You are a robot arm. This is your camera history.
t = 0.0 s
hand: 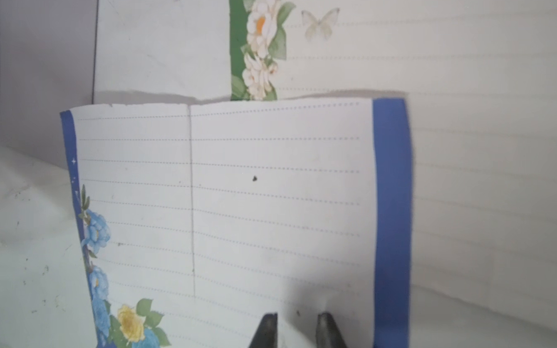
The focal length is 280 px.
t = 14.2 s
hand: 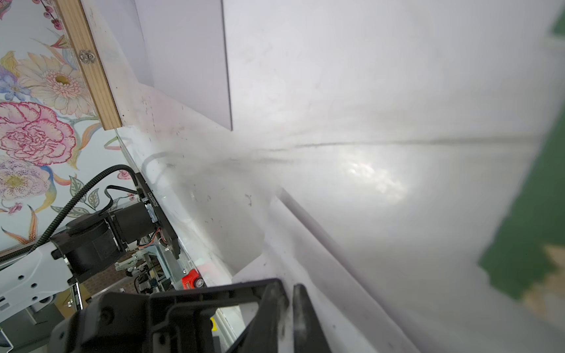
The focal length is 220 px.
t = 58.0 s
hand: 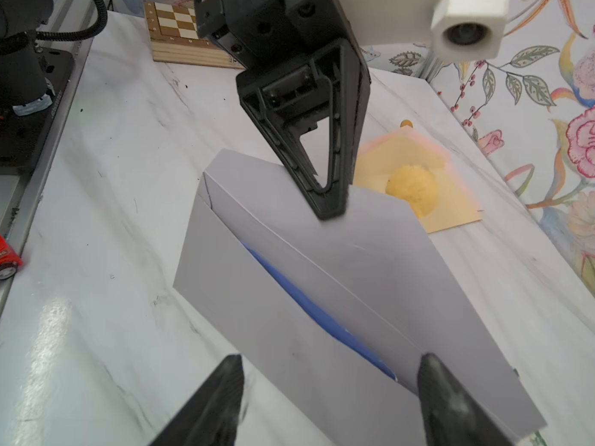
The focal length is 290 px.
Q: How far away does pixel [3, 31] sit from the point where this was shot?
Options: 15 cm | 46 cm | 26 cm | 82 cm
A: 26 cm
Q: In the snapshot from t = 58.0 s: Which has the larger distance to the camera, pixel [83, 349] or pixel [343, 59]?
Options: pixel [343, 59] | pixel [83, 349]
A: pixel [83, 349]
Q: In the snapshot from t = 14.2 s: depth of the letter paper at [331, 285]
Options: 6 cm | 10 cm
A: 10 cm
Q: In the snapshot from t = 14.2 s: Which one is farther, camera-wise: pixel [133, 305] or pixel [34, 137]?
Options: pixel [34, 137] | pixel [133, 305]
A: pixel [34, 137]
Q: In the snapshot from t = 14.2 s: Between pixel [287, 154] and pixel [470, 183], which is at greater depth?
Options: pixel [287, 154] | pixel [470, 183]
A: pixel [287, 154]
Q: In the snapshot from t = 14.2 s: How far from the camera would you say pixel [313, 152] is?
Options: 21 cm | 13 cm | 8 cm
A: 8 cm
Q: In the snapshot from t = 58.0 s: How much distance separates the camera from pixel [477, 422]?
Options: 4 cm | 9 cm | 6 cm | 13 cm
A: 6 cm
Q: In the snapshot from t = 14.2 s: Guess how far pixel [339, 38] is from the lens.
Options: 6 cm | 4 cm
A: 6 cm
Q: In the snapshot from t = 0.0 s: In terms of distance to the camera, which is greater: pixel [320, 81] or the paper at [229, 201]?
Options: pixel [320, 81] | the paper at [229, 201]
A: the paper at [229, 201]
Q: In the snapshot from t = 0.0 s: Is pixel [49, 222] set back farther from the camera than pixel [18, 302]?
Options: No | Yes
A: No
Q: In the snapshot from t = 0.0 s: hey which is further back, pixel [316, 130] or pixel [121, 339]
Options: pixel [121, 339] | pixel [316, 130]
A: pixel [121, 339]
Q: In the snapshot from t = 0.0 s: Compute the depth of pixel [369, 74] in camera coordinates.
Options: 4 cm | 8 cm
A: 8 cm
